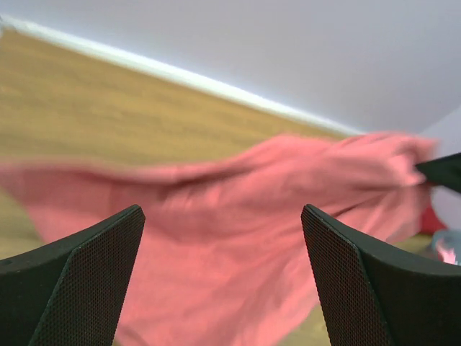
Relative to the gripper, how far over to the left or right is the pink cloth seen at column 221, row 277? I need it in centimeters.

left 1.1 centimeters

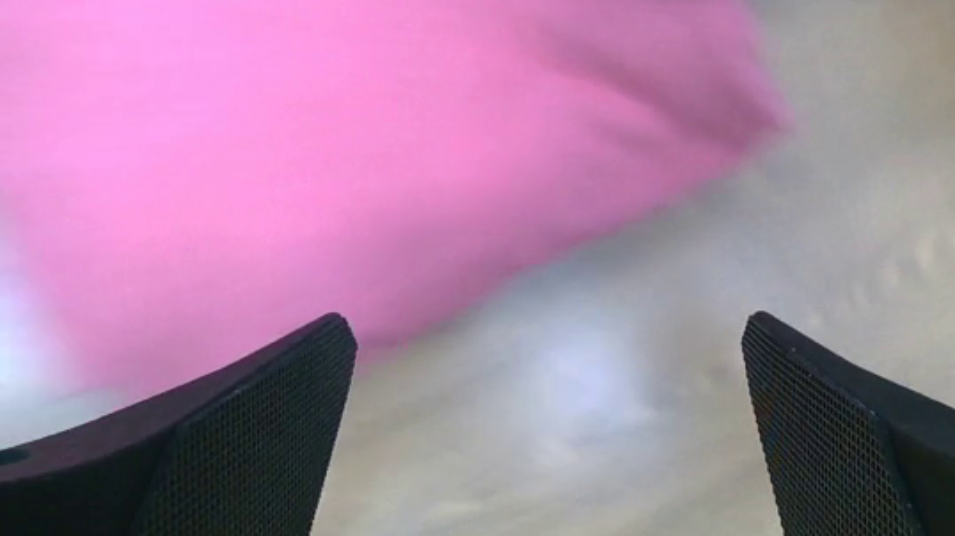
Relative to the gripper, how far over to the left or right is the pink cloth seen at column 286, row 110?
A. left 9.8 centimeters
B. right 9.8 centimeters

A.

